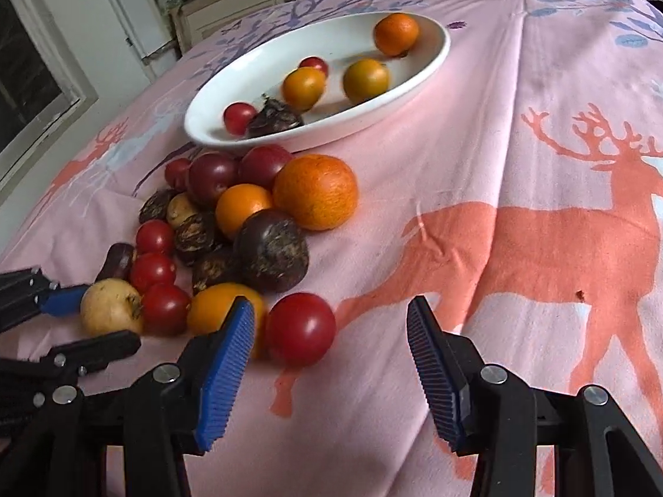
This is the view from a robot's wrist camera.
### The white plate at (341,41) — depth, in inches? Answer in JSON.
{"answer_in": 15.3}

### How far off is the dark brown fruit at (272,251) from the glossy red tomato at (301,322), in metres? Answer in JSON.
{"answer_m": 0.040}

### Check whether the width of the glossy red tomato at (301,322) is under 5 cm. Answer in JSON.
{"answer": true}

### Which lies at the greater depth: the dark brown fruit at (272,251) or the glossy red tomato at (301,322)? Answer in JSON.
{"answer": "dark brown fruit"}

